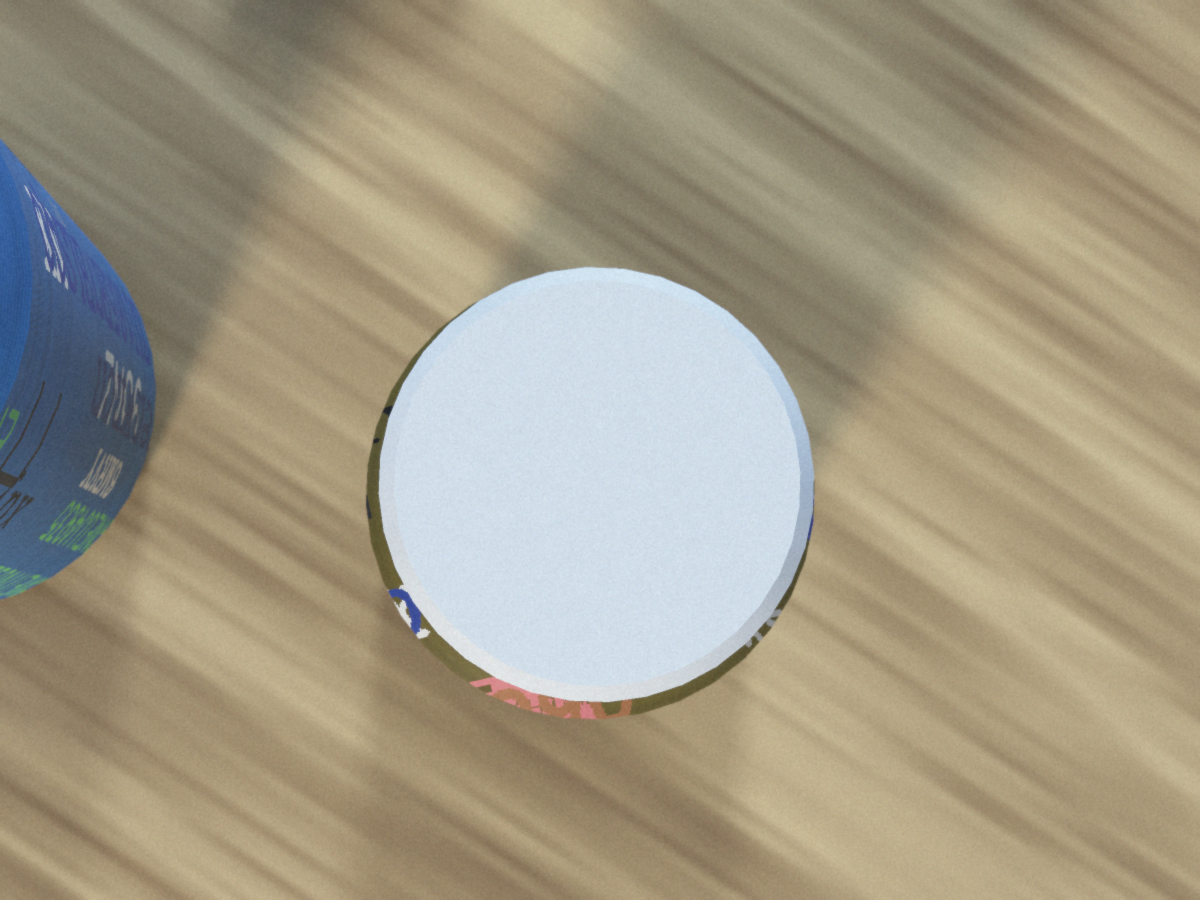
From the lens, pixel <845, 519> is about 43.1 cm away.
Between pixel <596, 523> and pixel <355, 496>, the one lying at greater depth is pixel <355, 496>.
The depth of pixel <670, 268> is 43.4 cm.
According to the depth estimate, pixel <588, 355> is 32.8 cm from the camera.
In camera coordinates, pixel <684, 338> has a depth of 32.9 cm.
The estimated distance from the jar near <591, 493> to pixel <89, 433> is 8.0 cm.
